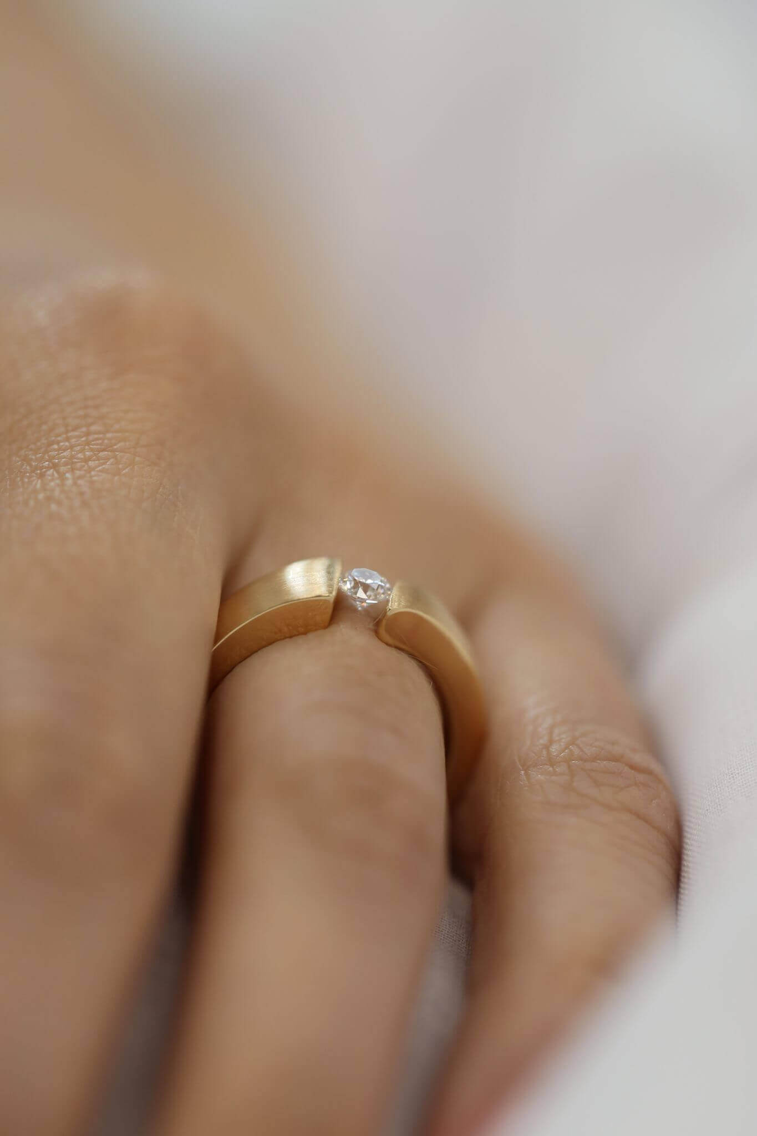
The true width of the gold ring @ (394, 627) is 1.9 centimetres.
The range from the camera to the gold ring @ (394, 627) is 11.1 centimetres.
